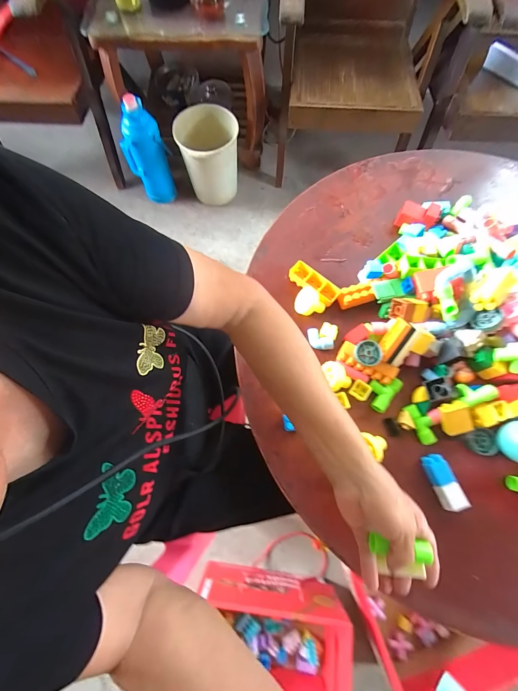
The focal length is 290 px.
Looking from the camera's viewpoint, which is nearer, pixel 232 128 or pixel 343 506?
pixel 343 506

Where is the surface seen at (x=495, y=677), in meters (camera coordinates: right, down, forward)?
(0.560, 0.784, 0.686)

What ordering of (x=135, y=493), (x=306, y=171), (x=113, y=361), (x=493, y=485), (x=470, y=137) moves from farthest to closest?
(x=306, y=171) → (x=470, y=137) → (x=493, y=485) → (x=135, y=493) → (x=113, y=361)

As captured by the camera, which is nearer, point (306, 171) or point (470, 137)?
point (470, 137)

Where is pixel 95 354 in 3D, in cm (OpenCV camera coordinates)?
(-12.3, 0.7, 21.9)

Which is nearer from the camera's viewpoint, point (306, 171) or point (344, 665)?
point (344, 665)

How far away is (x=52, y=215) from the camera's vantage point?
0.177 meters

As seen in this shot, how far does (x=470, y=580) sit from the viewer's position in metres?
0.387

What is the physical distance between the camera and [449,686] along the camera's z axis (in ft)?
0.830

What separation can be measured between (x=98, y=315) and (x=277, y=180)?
1367mm

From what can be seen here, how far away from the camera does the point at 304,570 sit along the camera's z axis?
0.858 m

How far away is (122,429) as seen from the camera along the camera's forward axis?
245 millimetres

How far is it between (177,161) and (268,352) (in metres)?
1.402

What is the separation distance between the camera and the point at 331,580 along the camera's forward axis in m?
0.846

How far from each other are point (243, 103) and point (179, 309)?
5.586ft

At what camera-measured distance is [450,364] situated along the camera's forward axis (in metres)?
0.451

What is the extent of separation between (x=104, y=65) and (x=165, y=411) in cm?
146.1

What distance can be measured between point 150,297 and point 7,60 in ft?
6.559

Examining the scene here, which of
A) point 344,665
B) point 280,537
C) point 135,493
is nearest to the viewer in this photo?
point 135,493

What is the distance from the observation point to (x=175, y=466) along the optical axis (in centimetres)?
42.6

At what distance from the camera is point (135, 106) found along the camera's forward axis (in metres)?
1.068

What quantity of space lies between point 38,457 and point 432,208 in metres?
0.645

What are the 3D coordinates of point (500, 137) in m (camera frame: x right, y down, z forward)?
(0.874, -0.753, 1.051)
